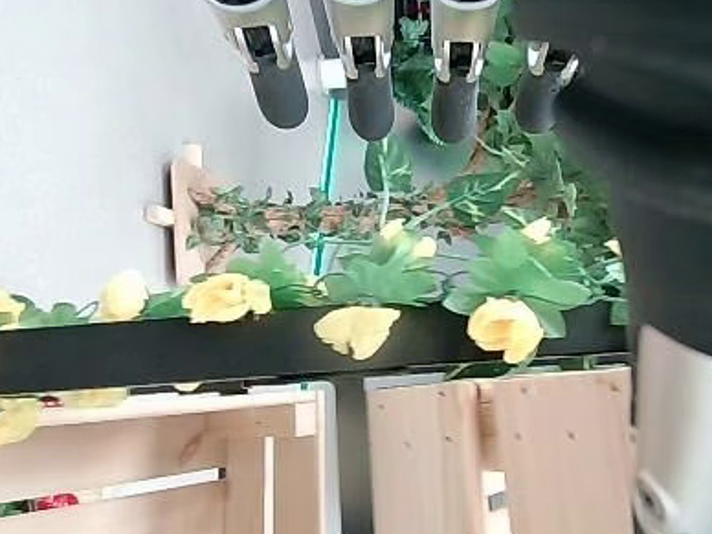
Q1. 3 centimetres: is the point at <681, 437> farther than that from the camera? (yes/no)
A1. Yes.

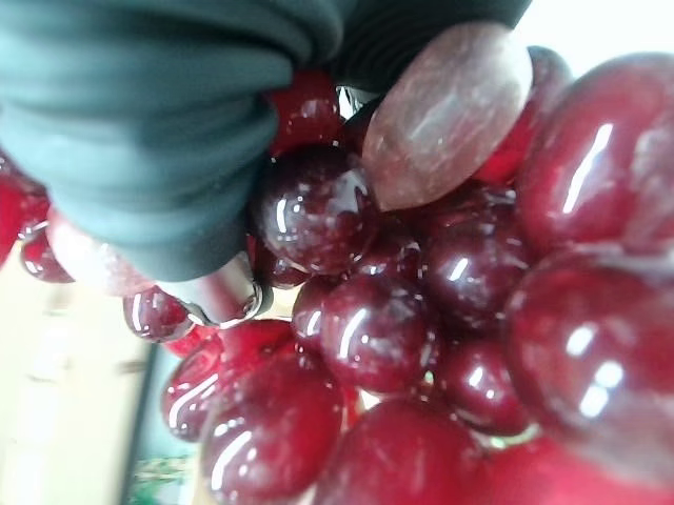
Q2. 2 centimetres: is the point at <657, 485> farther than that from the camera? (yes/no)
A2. Yes.

